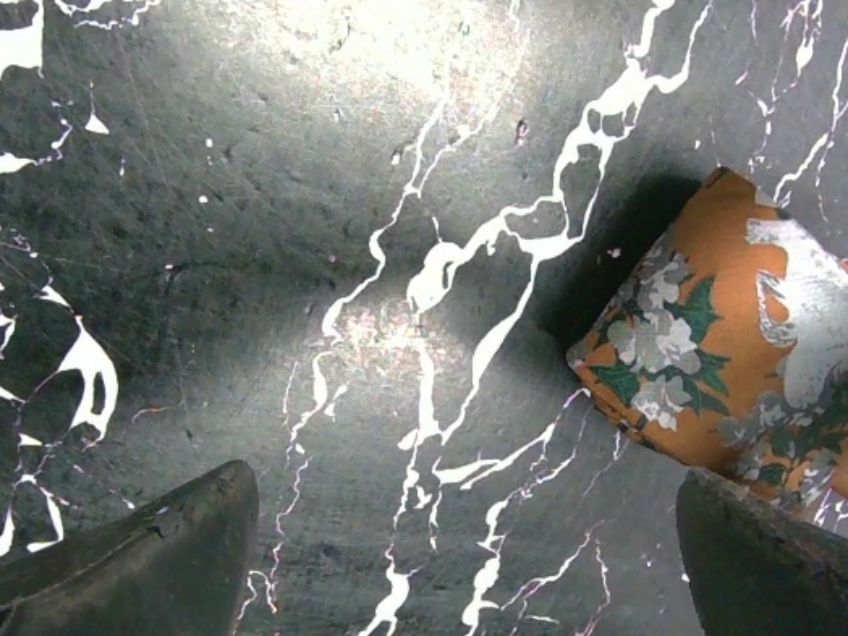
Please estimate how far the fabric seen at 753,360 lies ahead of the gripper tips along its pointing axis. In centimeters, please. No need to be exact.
4 centimetres
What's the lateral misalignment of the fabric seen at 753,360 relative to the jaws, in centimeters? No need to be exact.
right: 7 centimetres
